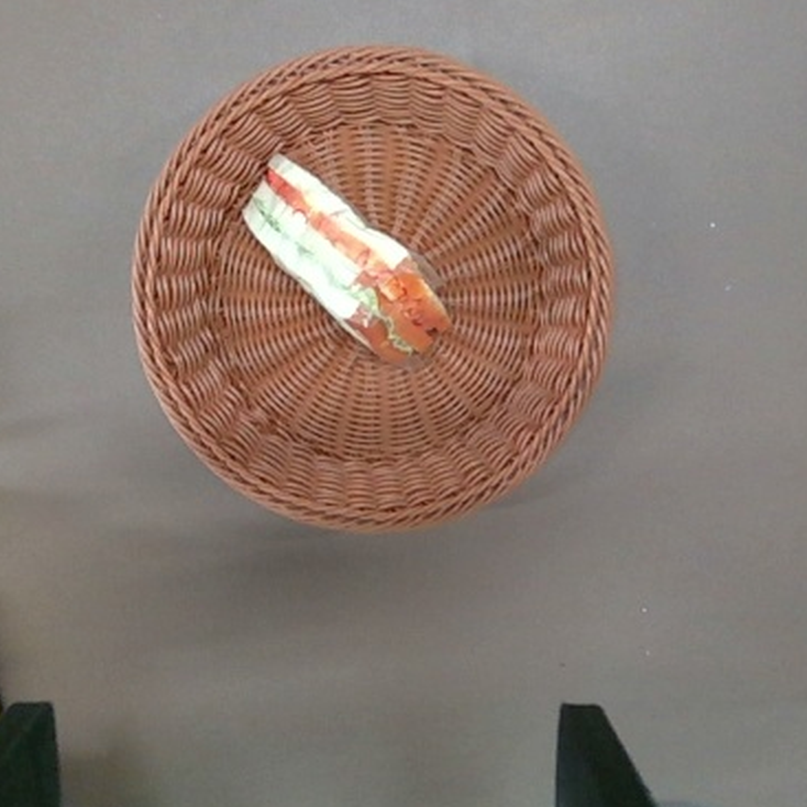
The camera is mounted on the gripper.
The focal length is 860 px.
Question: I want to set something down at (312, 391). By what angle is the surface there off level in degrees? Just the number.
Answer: 9

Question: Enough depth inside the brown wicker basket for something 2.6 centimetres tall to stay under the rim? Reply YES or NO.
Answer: YES

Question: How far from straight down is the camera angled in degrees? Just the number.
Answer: 12

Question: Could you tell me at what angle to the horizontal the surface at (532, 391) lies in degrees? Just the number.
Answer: 56

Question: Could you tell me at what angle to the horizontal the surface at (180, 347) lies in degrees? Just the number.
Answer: 59

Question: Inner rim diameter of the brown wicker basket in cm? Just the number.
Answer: 27.4

